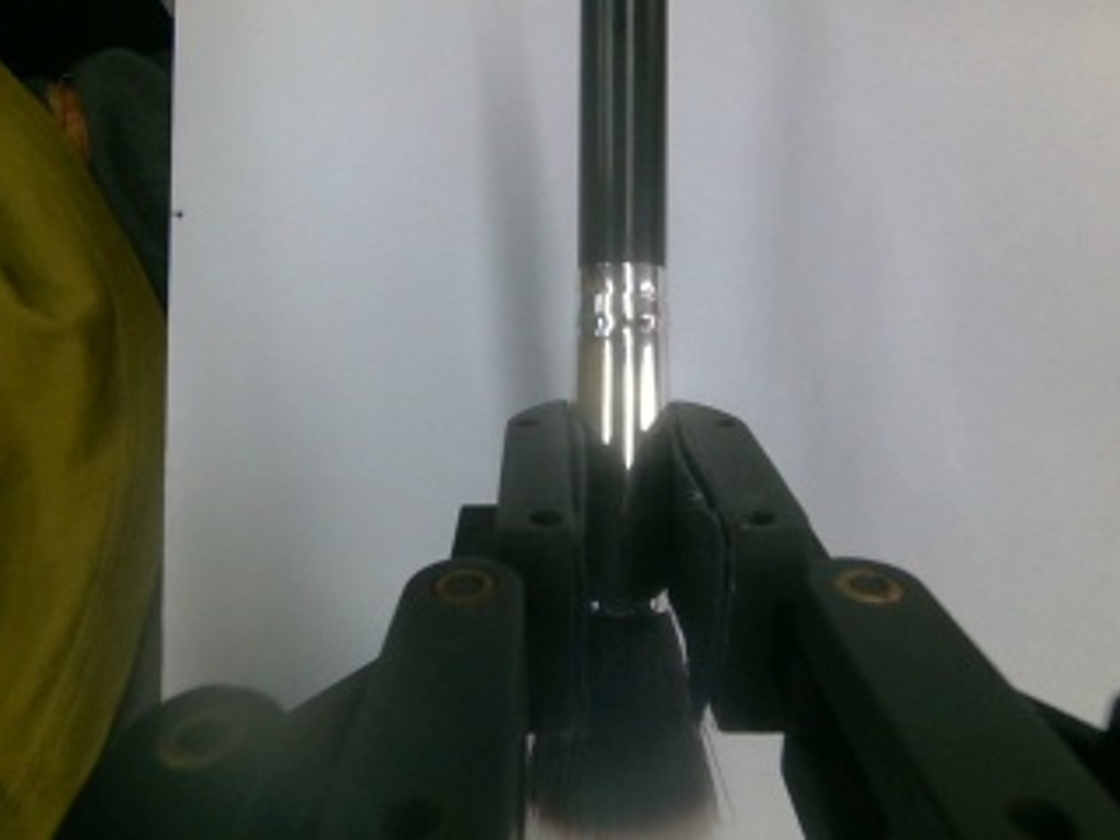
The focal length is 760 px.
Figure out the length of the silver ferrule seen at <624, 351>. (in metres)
about 0.021 metres
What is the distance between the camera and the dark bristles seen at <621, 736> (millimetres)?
about 80 millimetres
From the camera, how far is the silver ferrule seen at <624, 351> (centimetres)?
about 8.4 centimetres
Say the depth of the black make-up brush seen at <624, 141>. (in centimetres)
about 8.3 centimetres
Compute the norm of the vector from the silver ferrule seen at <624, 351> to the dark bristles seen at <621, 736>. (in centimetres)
about 4.1 centimetres
